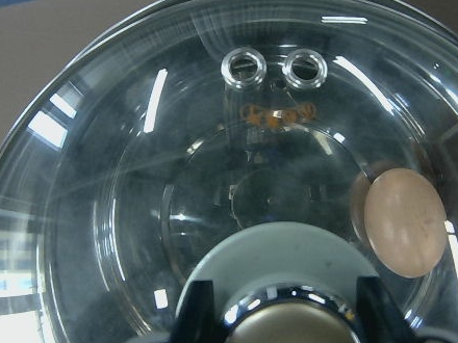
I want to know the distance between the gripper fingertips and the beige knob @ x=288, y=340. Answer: Roughly 3.1 centimetres
